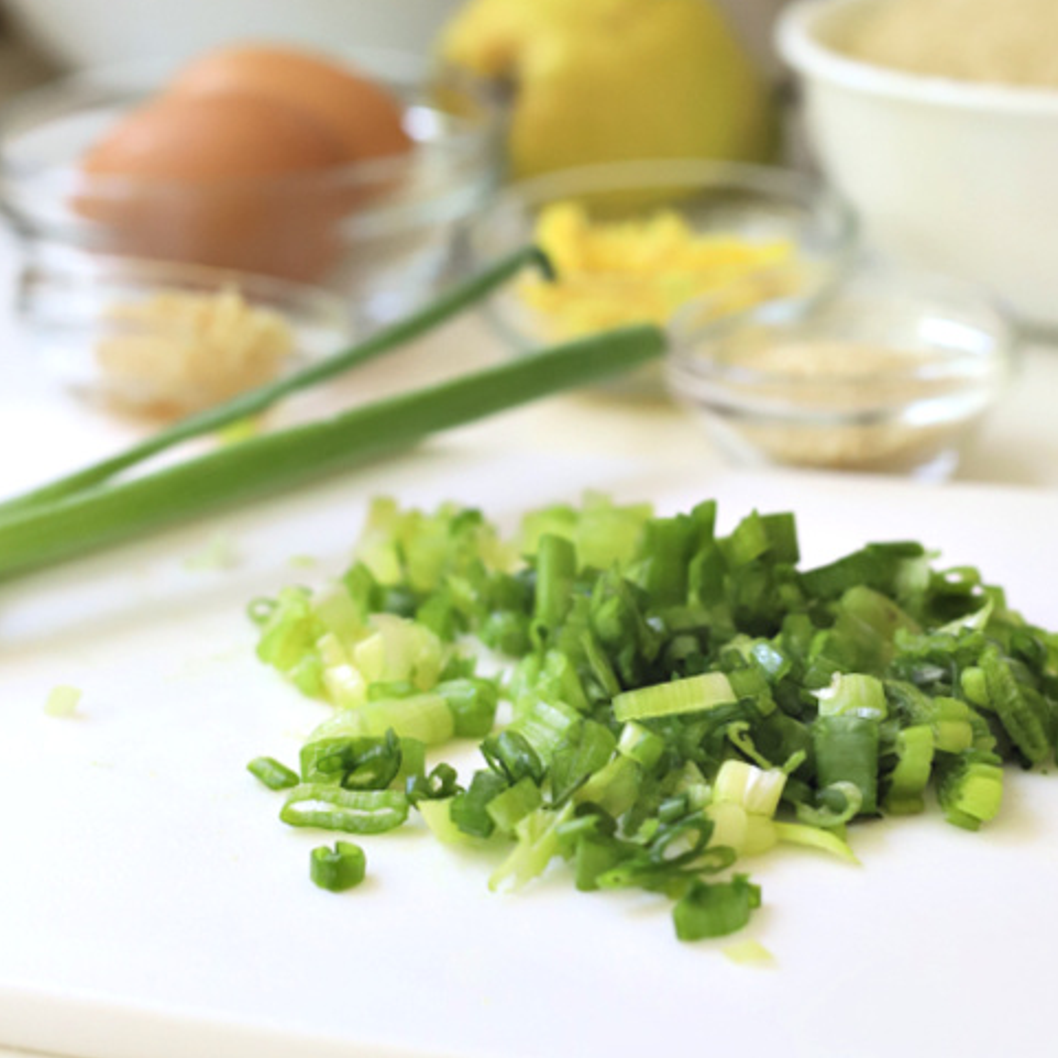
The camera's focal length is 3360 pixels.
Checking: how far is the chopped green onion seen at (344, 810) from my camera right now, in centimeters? 49.2 cm.
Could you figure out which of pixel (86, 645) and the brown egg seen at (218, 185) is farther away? The brown egg seen at (218, 185).
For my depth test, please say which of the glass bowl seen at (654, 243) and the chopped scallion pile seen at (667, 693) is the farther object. The glass bowl.
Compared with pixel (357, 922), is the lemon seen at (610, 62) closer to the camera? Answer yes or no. No.
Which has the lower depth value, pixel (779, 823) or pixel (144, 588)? Pixel (779, 823).
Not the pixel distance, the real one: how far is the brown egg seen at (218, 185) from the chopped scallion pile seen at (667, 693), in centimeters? 19.2 cm.
